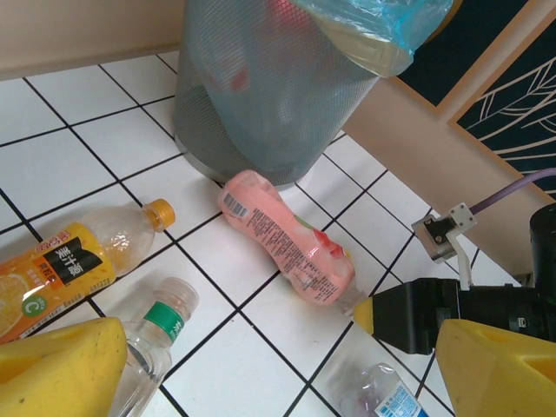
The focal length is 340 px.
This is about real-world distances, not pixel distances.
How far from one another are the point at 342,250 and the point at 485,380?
0.980 ft

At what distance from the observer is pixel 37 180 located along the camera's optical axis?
35.7 centimetres

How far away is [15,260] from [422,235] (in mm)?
343

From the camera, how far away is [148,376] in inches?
11.35

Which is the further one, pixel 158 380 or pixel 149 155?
pixel 149 155

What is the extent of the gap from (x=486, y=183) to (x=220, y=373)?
533mm

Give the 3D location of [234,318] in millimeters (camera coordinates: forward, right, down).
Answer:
(348, -43, 109)

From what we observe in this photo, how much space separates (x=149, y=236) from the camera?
32.7 centimetres

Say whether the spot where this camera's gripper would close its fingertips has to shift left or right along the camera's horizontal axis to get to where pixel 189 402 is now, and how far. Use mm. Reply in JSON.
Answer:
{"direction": "left", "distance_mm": 75}

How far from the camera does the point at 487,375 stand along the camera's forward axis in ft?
0.24

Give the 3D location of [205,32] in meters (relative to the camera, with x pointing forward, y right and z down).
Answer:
(0.325, -0.067, -0.169)

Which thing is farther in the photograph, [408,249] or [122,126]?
[408,249]

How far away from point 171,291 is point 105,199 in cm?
14.7

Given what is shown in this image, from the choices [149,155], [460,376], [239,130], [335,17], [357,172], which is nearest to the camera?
[460,376]

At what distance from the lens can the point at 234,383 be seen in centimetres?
31.2

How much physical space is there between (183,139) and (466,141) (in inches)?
18.18

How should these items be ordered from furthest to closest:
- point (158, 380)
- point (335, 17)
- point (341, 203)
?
point (341, 203) → point (158, 380) → point (335, 17)

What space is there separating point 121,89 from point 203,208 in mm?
223

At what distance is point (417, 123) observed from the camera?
2.013 feet

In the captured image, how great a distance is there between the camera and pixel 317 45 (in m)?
0.28

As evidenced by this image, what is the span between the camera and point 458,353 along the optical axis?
84 mm

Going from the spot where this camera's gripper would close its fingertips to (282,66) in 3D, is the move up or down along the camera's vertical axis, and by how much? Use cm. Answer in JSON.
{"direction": "up", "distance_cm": 16.4}

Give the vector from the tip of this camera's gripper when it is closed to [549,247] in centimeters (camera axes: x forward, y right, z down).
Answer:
(13.2, 18.0, -1.0)

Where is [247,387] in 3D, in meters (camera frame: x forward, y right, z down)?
(0.314, -0.027, 0.162)

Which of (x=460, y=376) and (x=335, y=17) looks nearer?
(x=460, y=376)

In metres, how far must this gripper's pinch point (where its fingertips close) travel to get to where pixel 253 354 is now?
0.26

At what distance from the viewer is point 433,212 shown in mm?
589
